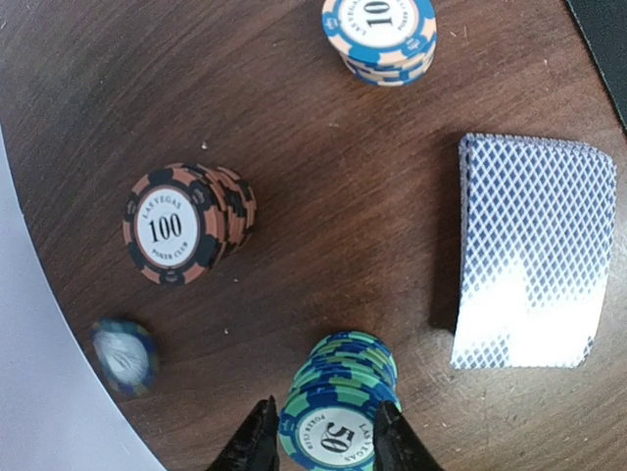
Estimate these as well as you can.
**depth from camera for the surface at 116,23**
The depth is 0.139 m.

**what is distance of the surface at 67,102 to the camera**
0.150 m from the camera.

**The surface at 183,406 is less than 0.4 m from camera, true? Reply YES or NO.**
YES

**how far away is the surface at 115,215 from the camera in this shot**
0.151 m or so.

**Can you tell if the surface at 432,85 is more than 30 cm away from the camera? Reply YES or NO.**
NO

